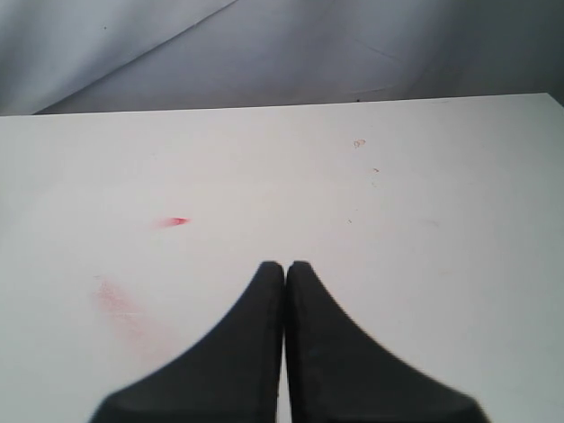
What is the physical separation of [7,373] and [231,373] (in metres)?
0.33

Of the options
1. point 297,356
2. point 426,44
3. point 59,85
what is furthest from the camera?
point 59,85

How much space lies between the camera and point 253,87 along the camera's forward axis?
39.15 inches

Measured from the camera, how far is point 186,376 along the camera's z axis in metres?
0.06

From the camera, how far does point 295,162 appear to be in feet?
1.77

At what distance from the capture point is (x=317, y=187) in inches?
19.31

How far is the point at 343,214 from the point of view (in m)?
0.45

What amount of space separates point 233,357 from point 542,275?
37.0 cm

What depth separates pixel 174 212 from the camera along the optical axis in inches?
18.49

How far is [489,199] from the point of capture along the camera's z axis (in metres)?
0.46

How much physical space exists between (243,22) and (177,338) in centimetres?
75.1

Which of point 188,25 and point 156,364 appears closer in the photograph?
point 156,364

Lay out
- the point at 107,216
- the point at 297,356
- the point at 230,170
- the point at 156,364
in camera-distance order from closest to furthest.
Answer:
the point at 297,356
the point at 156,364
the point at 107,216
the point at 230,170

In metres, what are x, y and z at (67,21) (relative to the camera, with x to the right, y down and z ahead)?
(-0.451, -0.399, 0.919)

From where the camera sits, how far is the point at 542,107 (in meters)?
0.62

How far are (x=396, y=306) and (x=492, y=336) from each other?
68 mm

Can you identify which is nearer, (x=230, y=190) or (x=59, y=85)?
(x=230, y=190)

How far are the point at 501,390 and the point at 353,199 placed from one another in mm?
228

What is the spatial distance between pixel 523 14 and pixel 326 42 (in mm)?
389

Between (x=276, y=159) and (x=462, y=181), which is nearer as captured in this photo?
(x=462, y=181)

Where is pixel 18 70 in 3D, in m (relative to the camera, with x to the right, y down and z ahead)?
(-0.595, -0.318, 0.993)

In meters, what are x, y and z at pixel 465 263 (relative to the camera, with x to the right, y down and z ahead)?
(0.156, 0.044, 0.384)

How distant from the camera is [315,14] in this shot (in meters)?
0.89
